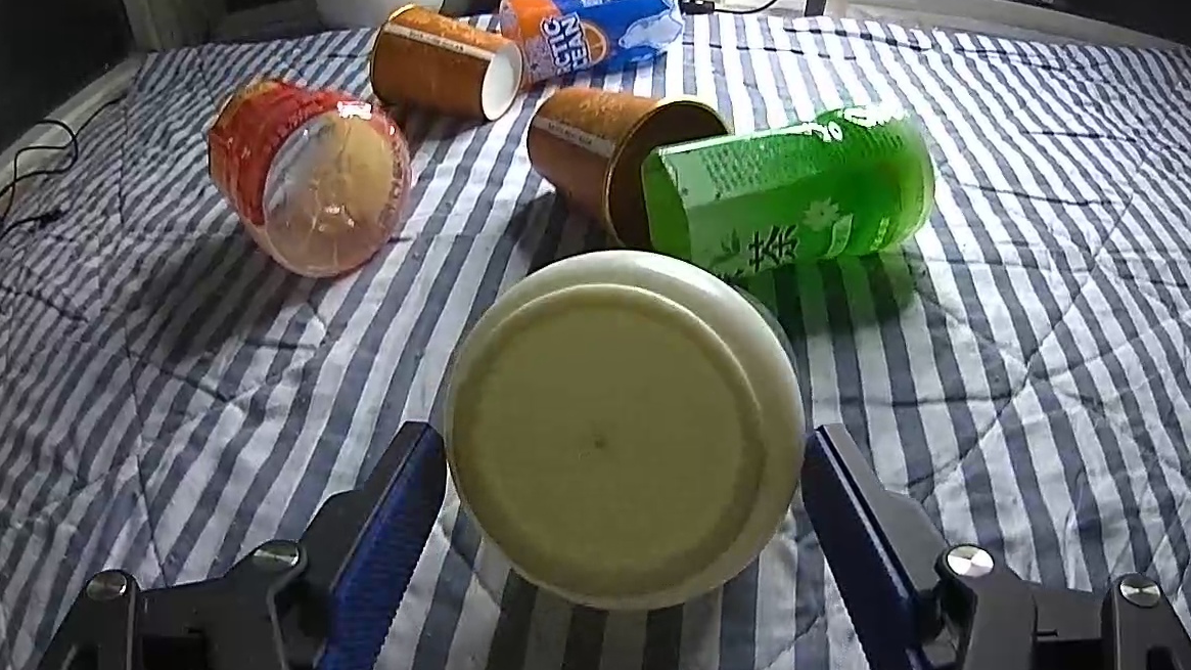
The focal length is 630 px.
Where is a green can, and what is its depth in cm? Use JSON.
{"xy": [841, 182], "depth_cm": 24.7}
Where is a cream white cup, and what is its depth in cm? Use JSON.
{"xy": [620, 408], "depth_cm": 11.0}
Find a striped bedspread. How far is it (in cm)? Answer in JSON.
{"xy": [1154, 340], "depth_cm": 22.7}
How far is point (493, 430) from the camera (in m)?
0.114
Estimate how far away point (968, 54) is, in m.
0.483
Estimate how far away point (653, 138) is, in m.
0.262
